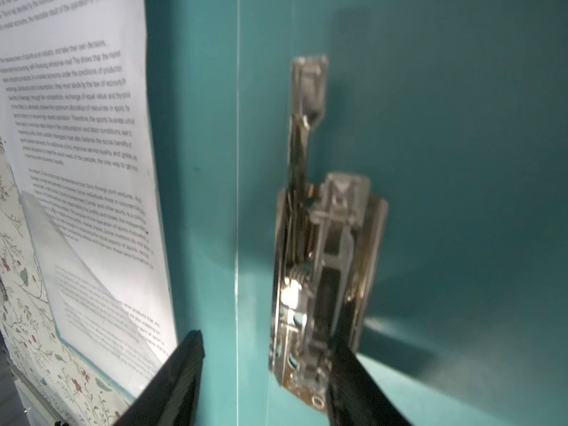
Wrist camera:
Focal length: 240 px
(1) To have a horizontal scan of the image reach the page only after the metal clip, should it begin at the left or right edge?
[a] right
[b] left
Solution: a
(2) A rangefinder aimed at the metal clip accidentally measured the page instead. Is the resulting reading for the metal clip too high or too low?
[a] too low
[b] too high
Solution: b
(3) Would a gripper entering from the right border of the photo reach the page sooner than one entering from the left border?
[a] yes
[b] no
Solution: b
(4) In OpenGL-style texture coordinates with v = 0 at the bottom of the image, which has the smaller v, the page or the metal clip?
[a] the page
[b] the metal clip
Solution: b
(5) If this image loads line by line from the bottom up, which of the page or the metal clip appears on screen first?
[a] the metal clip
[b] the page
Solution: a
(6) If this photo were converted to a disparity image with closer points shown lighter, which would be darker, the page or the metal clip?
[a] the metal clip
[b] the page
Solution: b
